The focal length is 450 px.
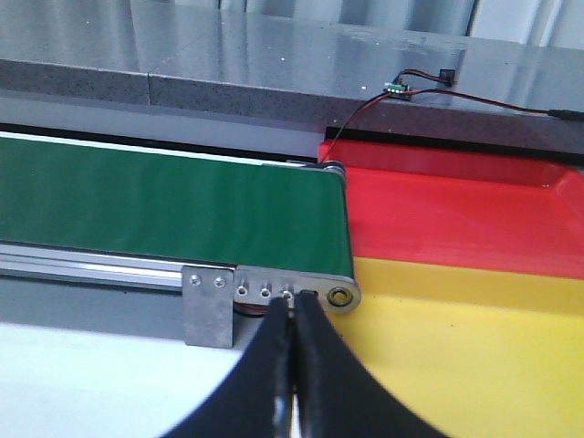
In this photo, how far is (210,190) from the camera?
0.367m

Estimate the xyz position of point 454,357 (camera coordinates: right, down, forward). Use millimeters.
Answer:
(119, 107, 325)

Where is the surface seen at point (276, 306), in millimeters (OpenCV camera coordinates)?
(-3, 23, 106)

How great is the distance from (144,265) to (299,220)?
0.380 ft

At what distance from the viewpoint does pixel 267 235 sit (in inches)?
12.51

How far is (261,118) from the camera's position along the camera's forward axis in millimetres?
560

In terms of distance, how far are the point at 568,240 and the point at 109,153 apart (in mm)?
470

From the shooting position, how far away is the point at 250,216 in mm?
338

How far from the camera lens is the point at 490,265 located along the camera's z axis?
0.372 metres

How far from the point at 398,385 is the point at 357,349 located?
3.8 cm

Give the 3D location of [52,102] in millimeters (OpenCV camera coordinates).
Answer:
(-300, -135, 576)

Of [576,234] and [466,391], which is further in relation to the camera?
[576,234]

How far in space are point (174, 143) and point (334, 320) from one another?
0.361 m

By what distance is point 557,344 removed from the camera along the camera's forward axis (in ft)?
1.129

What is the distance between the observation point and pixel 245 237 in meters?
0.314

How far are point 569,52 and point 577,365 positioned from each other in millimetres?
874

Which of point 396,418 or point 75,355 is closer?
point 396,418

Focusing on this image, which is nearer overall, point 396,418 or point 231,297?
point 396,418

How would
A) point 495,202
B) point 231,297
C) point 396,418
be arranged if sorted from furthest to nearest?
point 495,202
point 231,297
point 396,418

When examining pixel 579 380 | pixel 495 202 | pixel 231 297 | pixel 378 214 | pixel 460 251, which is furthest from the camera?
pixel 495 202

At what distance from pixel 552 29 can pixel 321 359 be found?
1.174m

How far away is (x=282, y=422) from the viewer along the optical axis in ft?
0.209

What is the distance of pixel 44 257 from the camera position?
0.944ft
